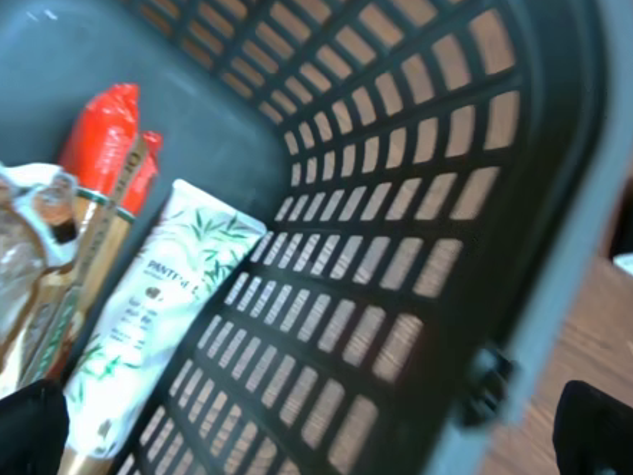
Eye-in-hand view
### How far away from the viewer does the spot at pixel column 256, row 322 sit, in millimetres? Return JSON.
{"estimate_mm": 286}

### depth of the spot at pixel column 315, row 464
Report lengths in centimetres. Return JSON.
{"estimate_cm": 18.0}

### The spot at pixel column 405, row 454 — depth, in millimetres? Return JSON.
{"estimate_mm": 149}

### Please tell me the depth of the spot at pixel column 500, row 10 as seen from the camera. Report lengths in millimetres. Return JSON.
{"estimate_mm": 190}

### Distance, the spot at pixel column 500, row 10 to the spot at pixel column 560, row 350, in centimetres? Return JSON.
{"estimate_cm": 48.5}

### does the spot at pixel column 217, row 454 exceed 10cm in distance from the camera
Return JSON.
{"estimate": true}

